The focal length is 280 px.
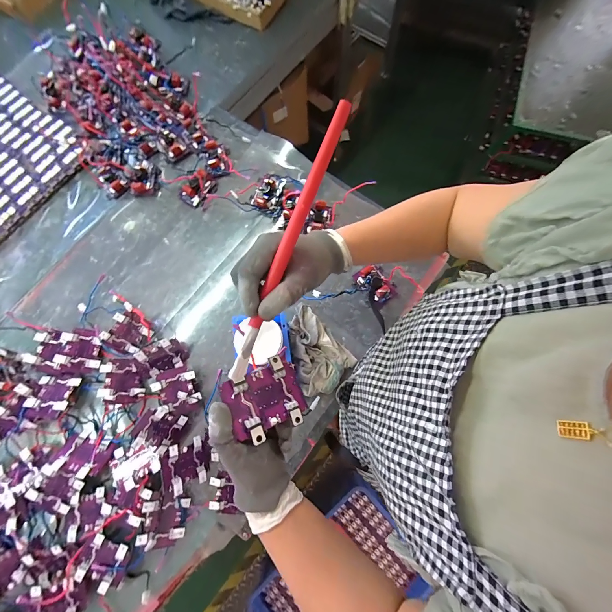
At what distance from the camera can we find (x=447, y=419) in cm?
21.6

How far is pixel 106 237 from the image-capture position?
0.727 m

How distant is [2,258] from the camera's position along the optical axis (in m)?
0.725

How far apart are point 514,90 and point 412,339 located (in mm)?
1484

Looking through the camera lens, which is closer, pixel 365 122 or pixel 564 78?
pixel 564 78

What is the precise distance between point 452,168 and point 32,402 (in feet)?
6.091

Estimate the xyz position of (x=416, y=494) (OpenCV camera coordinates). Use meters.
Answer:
(0.088, 0.150, 0.220)

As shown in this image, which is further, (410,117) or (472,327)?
(410,117)

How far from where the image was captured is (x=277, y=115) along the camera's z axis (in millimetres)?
1178

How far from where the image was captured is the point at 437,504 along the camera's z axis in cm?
20.2

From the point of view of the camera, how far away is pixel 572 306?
18.7 cm

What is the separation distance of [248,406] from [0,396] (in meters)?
0.716

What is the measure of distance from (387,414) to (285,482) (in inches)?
5.47

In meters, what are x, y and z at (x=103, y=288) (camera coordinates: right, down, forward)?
(-0.504, -0.044, 0.688)

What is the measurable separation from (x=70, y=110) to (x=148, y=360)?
817 millimetres

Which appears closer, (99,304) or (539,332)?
(539,332)

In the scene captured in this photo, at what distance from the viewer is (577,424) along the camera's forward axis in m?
0.163

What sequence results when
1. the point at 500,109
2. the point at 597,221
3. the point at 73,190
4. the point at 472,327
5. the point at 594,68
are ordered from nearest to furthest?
the point at 597,221
the point at 472,327
the point at 73,190
the point at 594,68
the point at 500,109

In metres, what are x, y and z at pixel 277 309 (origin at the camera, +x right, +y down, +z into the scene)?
(-0.028, 0.003, 0.269)

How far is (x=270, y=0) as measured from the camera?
82.9 cm

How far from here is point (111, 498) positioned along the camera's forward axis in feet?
1.863

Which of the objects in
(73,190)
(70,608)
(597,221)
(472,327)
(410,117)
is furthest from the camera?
(410,117)

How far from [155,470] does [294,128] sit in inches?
58.26
